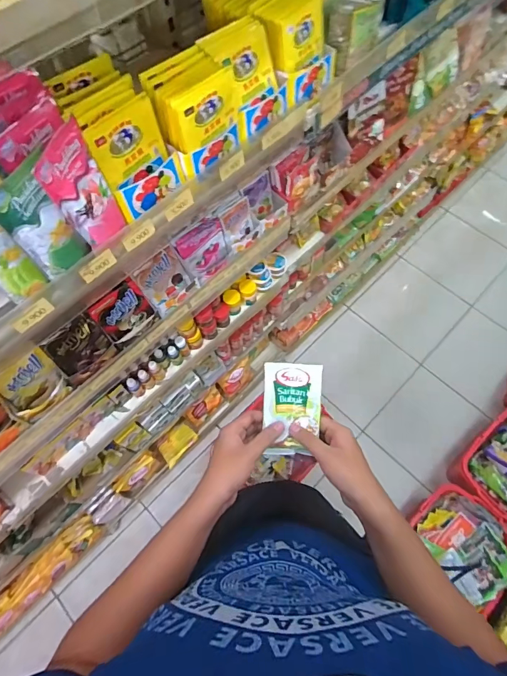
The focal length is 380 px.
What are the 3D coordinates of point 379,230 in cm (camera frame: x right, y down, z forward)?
(50.3, -42.8, 153.5)

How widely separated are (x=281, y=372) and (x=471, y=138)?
5.759 ft

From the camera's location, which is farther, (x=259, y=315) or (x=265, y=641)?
(x=259, y=315)

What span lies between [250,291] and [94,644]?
0.780 meters

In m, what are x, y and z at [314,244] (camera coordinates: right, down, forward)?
(0.185, -0.284, 1.169)

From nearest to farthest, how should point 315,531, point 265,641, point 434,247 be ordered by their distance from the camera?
point 265,641 → point 315,531 → point 434,247

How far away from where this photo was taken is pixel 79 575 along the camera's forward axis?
4.898 ft

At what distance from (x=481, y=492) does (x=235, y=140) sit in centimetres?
136.6

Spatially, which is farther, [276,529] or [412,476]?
[412,476]

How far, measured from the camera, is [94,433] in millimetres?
931

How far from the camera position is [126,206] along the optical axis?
539 mm

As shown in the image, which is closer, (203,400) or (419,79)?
(419,79)

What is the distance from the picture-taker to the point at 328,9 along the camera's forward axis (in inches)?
24.26

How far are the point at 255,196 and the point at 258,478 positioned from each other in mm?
1031

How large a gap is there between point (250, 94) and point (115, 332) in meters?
0.472

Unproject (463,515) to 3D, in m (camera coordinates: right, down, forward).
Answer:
(0.698, 0.590, 1.279)

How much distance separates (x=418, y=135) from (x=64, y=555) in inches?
70.44

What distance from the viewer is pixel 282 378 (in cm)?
51.8

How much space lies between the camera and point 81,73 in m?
0.538

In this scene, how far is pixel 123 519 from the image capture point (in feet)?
4.992

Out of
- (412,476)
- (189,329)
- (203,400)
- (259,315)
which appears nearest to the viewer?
(189,329)

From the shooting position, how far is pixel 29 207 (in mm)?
420

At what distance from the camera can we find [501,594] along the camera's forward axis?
3.946 ft
